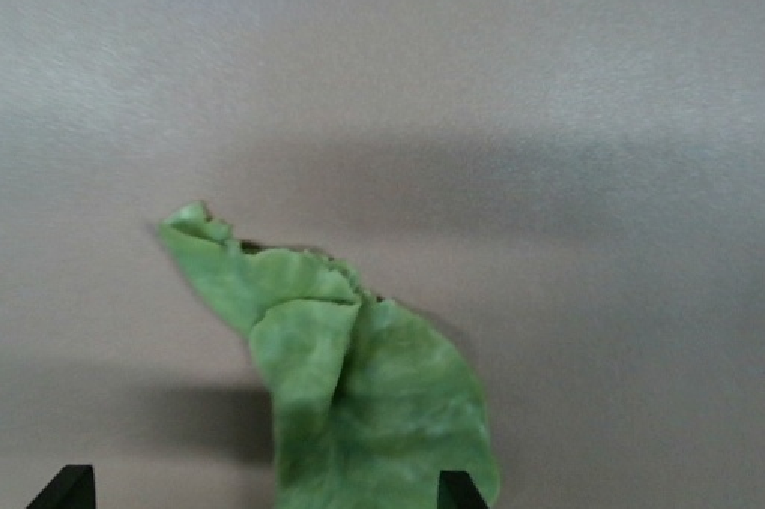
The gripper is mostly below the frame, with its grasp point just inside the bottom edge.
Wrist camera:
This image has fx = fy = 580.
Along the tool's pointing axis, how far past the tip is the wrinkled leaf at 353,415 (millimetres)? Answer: 32mm more.
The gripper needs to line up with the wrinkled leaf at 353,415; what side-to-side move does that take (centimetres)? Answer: It comes to 2.7cm to the right.
